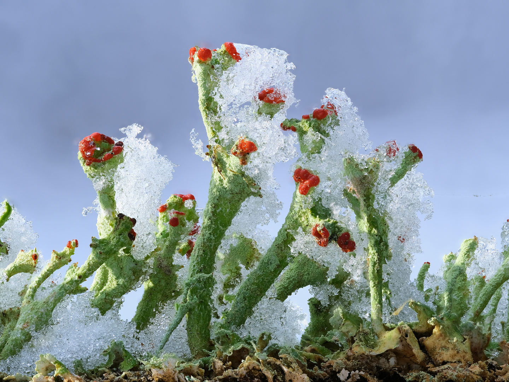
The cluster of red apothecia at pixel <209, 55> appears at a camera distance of 4 centimeters.
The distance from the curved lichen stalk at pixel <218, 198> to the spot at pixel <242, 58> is 1 centimeter.
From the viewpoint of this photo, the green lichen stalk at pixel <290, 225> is 4 centimeters away.
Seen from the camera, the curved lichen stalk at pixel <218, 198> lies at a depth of 4 centimeters.
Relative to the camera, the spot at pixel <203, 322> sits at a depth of 4 centimeters.
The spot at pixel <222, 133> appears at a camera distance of 4 centimeters.
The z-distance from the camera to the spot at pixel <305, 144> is 4 centimeters.
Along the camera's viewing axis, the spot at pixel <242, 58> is 4 centimeters out.
